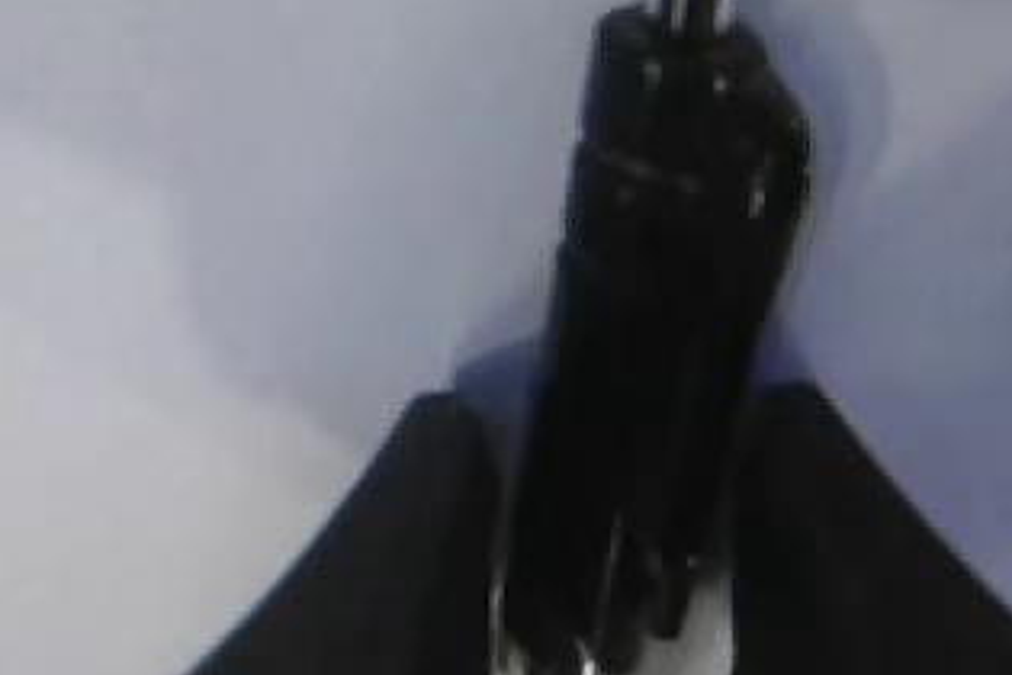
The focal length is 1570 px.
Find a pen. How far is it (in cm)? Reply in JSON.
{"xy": [692, 152], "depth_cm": 9.8}
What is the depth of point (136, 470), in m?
0.127
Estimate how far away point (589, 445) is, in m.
0.106
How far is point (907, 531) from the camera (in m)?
0.094
